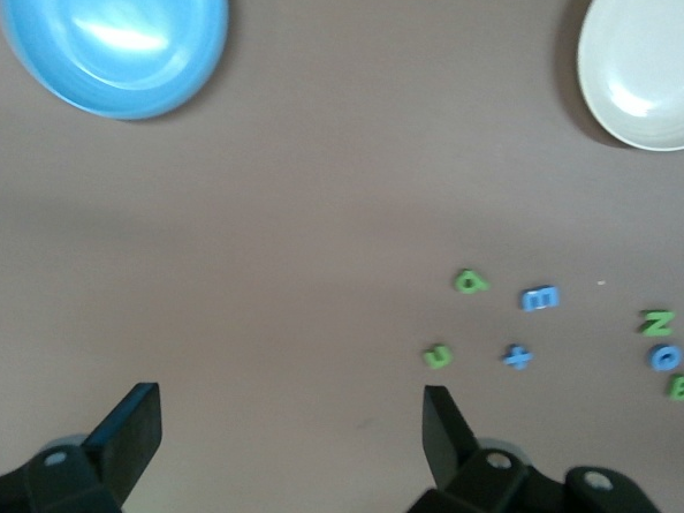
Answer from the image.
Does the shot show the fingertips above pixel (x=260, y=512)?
Yes
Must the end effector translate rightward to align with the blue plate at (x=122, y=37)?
No
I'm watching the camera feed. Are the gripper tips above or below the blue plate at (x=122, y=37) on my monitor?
Below
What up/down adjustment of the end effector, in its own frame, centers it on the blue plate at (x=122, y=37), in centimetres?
23.3 up
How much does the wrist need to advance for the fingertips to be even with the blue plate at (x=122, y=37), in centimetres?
28.1
